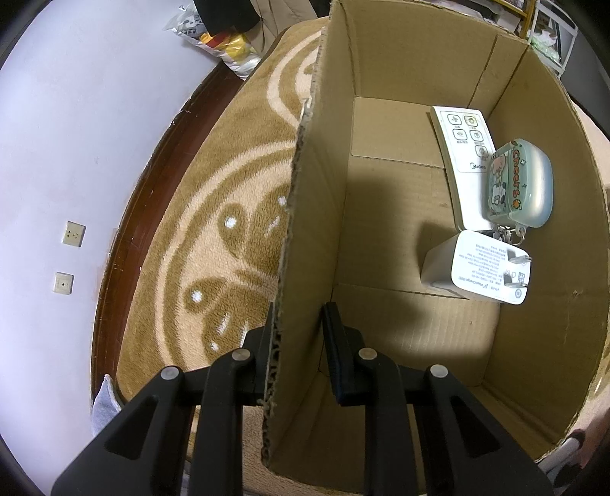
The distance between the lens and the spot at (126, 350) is 22 cm.
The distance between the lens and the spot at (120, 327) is 81 cm.
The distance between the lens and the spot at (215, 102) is 86 cm.
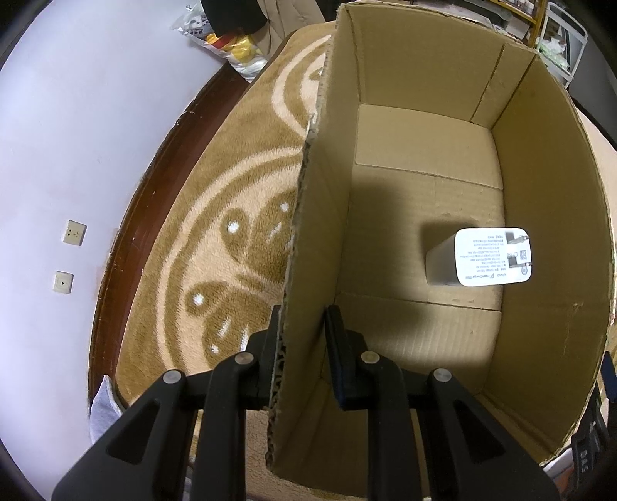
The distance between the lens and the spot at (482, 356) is 13 cm.
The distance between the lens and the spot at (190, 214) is 23 cm.
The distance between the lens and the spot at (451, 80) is 12 cm.
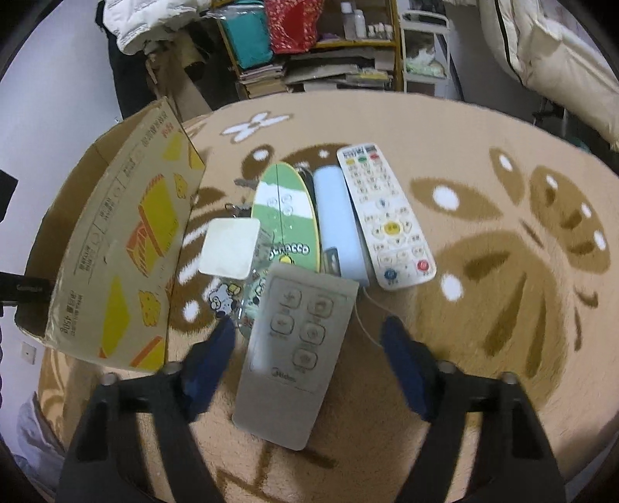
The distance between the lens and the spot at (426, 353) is 8 cm.
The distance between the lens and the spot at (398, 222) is 16 cm.
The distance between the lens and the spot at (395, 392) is 12 cm.
